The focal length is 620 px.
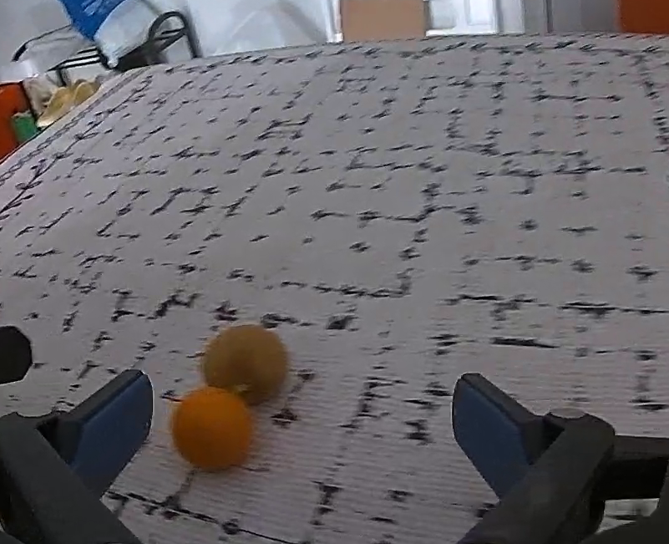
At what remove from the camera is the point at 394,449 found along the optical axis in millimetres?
176

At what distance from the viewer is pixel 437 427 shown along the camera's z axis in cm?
17.9

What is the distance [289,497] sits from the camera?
0.169 metres

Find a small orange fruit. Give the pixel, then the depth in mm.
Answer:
(213, 428), 173 mm

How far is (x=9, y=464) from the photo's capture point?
0.073 metres

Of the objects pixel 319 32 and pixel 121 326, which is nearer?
pixel 121 326

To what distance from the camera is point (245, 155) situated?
1.102 ft

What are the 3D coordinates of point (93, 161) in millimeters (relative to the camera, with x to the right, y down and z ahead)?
(-155, -70, 378)

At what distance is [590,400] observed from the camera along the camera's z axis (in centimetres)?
17.4

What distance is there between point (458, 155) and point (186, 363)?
16.0 cm

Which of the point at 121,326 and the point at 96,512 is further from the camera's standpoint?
the point at 121,326

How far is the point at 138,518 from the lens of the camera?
0.557 feet

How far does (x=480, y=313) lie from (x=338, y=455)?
0.071m

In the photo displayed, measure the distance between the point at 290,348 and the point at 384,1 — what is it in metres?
1.530

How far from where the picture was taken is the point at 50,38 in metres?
1.740

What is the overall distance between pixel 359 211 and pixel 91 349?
125 mm

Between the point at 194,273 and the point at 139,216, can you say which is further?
the point at 139,216

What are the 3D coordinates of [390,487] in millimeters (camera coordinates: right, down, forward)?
(16, 60, 166)

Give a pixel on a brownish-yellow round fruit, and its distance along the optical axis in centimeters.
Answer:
[245, 361], 18.9 centimeters
